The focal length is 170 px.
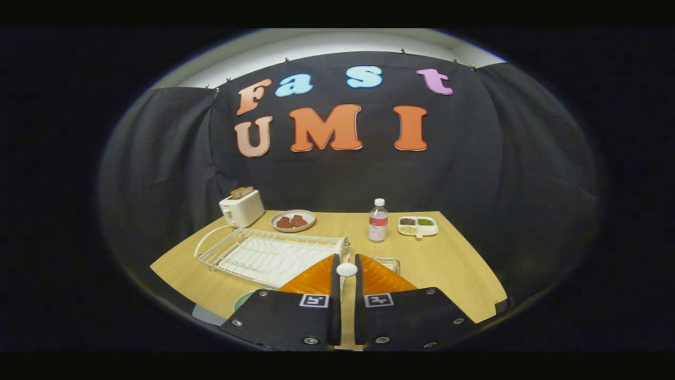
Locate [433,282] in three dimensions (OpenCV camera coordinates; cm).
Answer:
(22.6, 24.5, 34.0)

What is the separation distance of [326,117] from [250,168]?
1.715 feet

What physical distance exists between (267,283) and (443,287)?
42.5 centimetres

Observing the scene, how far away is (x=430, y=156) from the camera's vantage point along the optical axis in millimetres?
707

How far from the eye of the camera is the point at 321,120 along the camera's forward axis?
72.0 cm

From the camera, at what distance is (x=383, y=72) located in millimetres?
590

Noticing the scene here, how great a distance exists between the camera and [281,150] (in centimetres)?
79.9

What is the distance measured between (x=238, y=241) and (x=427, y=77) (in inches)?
45.82

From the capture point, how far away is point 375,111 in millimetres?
670

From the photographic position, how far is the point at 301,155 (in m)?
0.792

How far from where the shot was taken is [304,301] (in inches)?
2.67

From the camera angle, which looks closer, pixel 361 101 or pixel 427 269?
pixel 427 269

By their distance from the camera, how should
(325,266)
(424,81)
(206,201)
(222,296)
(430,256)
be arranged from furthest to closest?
(206,201), (424,81), (430,256), (222,296), (325,266)

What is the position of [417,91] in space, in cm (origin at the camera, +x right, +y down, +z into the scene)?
(34.5, -56.3, 60.2)

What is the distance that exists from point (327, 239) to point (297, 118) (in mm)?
640

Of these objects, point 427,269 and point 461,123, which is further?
point 461,123

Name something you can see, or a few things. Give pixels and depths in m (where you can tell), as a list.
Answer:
- green plate (243, 300)
- dish rack (266, 254): 0.483 m
- white spoon (346, 269)

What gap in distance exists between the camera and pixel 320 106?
2.278 ft
